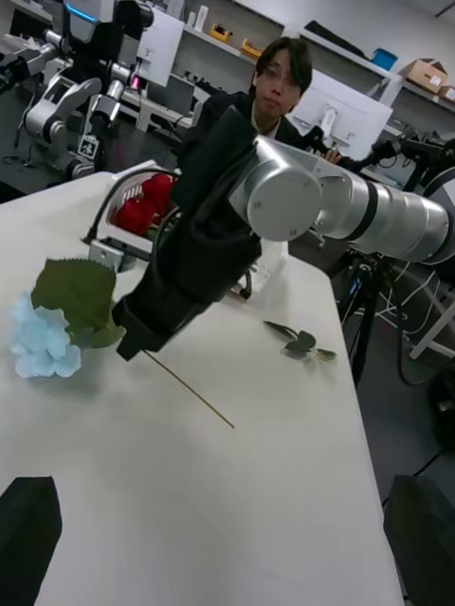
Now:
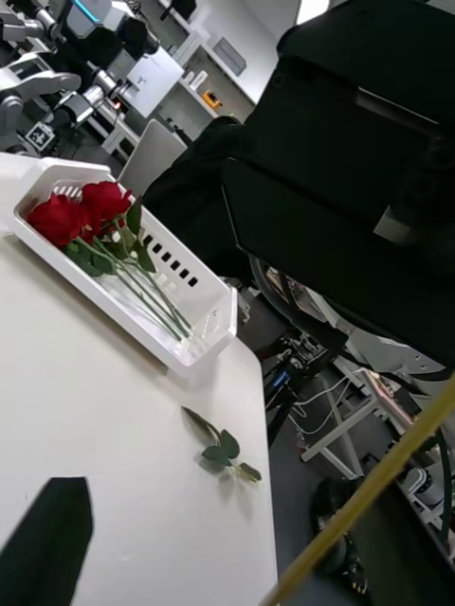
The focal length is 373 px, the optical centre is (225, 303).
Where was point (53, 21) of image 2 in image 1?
[60, 37]
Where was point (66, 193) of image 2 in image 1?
[132, 194]
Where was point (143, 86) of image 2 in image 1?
[152, 56]
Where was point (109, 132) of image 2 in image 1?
[137, 111]
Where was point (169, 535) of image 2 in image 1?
[271, 394]
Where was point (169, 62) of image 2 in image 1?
[168, 21]
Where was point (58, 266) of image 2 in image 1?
[146, 249]
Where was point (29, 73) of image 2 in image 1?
[60, 95]
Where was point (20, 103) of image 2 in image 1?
[63, 125]
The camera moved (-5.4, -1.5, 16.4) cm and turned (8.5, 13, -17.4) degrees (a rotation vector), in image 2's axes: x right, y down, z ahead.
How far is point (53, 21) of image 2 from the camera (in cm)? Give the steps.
Same point in image 1: (60, 37)
Lens distortion: too large to triangulate
Depth by eye ≈ 177.8 cm
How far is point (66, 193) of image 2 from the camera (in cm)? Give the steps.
Same point in image 1: (132, 194)
Lens distortion: small
Without the rotation = (132, 194) rotated by (-8.5, -13, 17.4) degrees = (73, 209)
Parallax in y = 209 - 193 = 16 px
Pixels from centre = 209 - 303 = -94 px
Depth = (focal length * move down - pixels from centre * move ahead) / parallax = (373 * (-1.5) - (-94) * 16.4) / 16 = (-559.5 - (-1541.6)) / 16 = 982.1 / 16 = 61.4 cm
